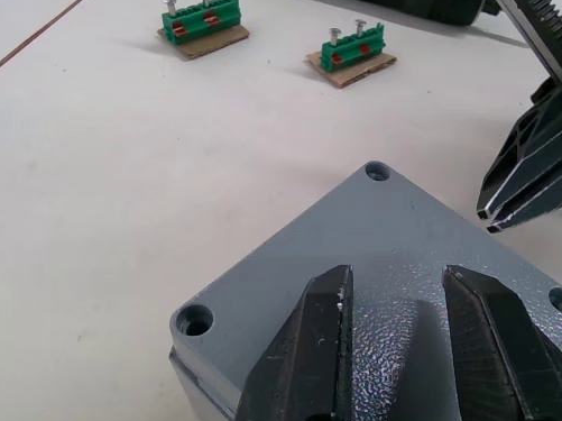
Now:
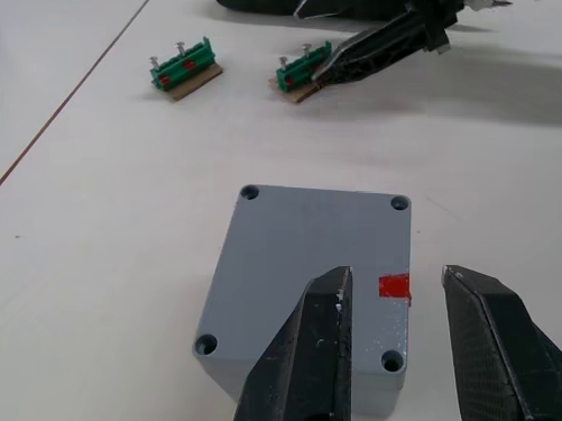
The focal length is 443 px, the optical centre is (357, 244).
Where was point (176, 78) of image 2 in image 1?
[193, 31]
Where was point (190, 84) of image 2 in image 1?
[208, 43]
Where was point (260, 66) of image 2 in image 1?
[295, 39]
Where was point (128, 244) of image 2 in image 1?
[118, 229]
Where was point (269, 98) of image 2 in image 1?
[307, 75]
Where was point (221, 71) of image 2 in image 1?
[247, 35]
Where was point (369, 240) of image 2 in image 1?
[516, 266]
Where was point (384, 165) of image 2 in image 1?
[448, 174]
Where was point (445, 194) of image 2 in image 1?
hidden
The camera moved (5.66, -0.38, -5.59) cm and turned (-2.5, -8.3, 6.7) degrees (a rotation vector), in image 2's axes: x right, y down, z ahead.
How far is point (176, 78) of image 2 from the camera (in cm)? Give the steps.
In image 1: (193, 31)
Lens distortion: small
With the camera's turn undone = (193, 31) rotated by (2.5, 8.3, -6.7) degrees = (236, 34)
Disparity in x = 236 - 176 = 60 px
Pixels from centre = 236 - 357 = -121 px
Depth = (focal length × move right - pixels from centre × move ahead) / disparity = (443 × 5.66 - (-121) × (-5.59)) / 60 = (2507.38 - 676.39) / 60 = 1830.99 / 60 = 30.5 cm
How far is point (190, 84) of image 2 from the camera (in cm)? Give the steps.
In image 1: (208, 43)
Lens distortion: small
With the camera's turn undone = (208, 43) rotated by (2.5, 8.3, -6.7) degrees = (252, 43)
Disparity in x = 252 - 190 = 62 px
Pixels from centre = 252 - 357 = -105 px
Depth = (focal length × move right - pixels from centre × move ahead) / disparity = (443 × 5.66 - (-105) × (-5.59)) / 62 = (2507.38 - 586.95) / 62 = 1920.43 / 62 = 31.0 cm
